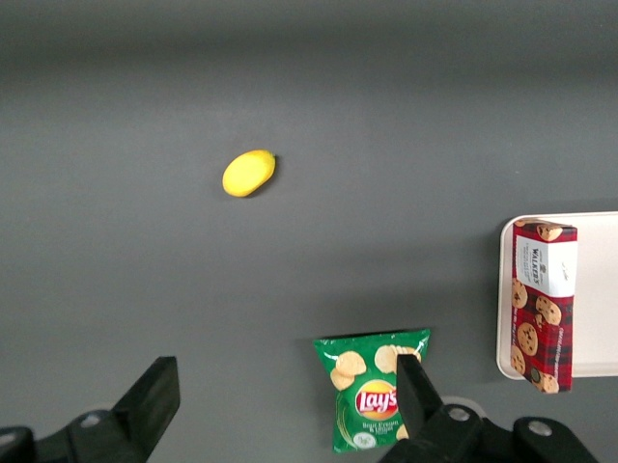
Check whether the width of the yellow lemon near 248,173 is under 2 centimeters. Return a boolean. false
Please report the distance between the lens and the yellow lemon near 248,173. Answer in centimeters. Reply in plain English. Seen from the camera, the yellow lemon near 248,173 lies at a depth of 51.7 centimeters.
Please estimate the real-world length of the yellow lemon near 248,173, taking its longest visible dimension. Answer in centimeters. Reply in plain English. The length of the yellow lemon near 248,173 is about 8.6 centimeters.
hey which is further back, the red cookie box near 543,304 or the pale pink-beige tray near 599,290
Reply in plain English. Checking the red cookie box near 543,304 against the pale pink-beige tray near 599,290, the farther from the camera turns out to be the pale pink-beige tray.
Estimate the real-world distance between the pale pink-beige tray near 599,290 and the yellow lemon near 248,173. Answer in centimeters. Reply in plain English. The real-world distance between the pale pink-beige tray near 599,290 and the yellow lemon near 248,173 is approximately 56.2 centimeters.
